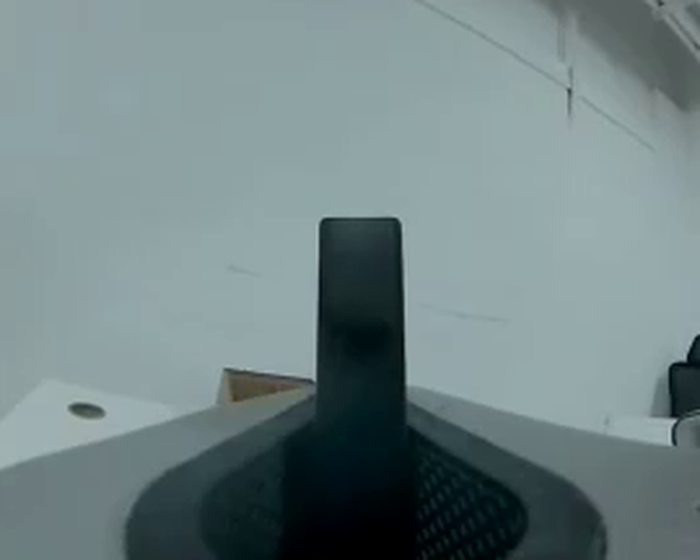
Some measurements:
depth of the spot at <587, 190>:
5 feet
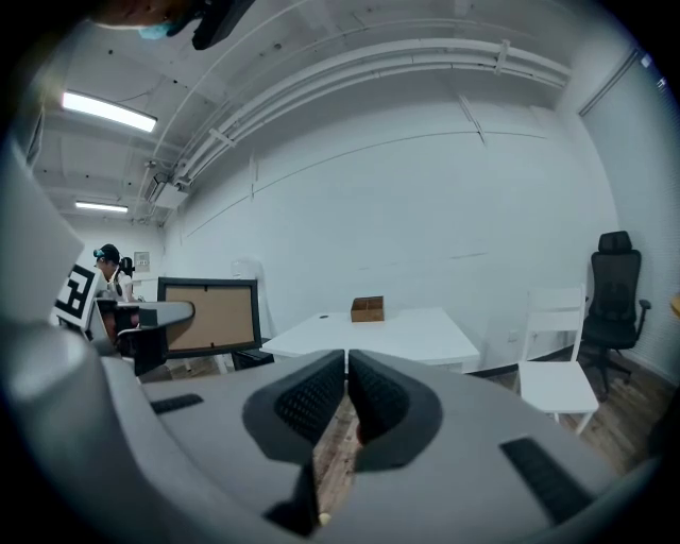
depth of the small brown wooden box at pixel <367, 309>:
3 feet
